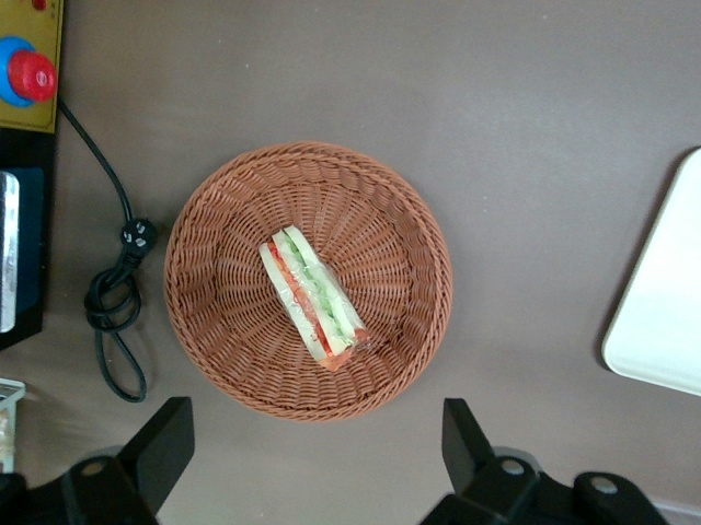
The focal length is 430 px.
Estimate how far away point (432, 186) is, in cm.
45.6
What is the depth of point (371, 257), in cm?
45.7
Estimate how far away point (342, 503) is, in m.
0.55
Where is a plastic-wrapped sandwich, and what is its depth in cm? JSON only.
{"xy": [326, 322], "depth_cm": 37.2}
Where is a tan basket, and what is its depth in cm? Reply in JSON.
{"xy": [364, 219], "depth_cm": 45.0}
